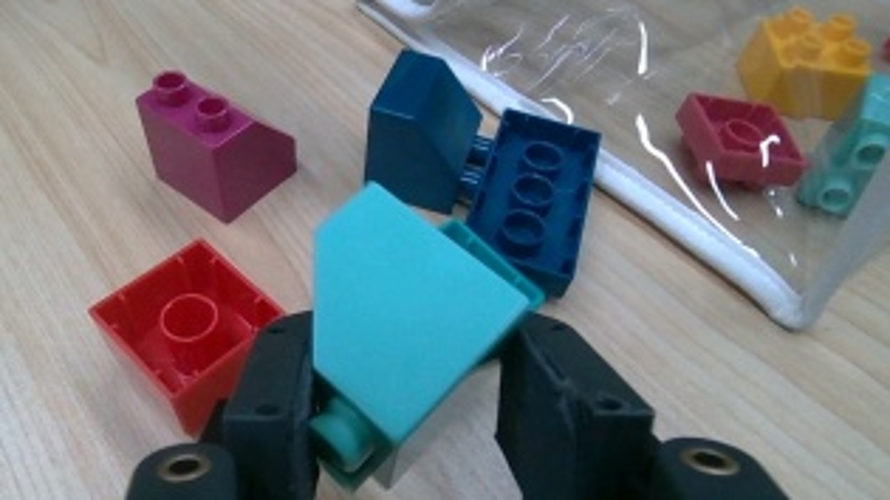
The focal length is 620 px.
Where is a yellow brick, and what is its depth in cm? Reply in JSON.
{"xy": [803, 55], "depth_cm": 21.4}
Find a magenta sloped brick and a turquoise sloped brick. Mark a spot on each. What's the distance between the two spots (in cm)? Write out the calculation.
Magenta sloped brick: pixel (213, 142), depth ≈ 16.1 cm
Turquoise sloped brick: pixel (405, 317), depth ≈ 8.4 cm
Difference across the image ≈ 6.4 cm
Depth difference = 16.1 − 8.4 = 7.7 cm
Distance = √(difference across the image² + depth difference²) = √(6.4² + 7.7²) = 10.0 cm
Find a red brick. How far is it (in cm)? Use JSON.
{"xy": [185, 323], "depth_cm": 14.5}
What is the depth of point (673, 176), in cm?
20.3
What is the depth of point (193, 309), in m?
0.14
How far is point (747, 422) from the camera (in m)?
0.15
